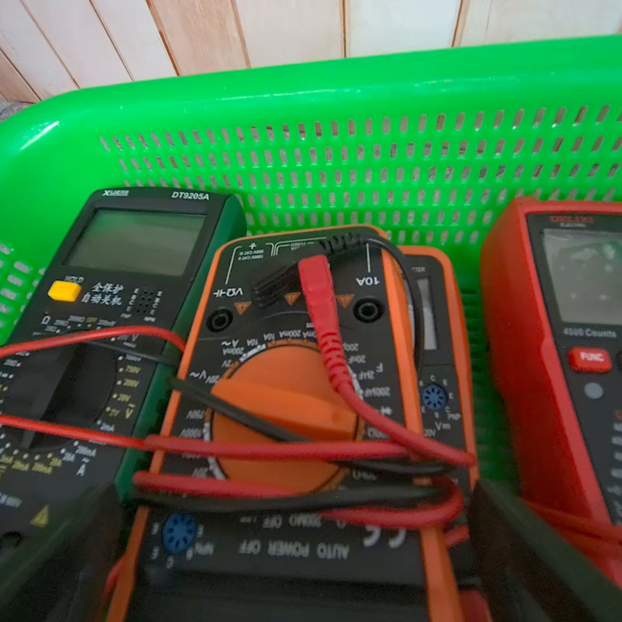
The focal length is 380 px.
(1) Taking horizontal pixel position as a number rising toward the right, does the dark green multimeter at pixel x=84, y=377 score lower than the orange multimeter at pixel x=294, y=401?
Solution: Yes.
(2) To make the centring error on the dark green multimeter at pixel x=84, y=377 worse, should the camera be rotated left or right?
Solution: Right.
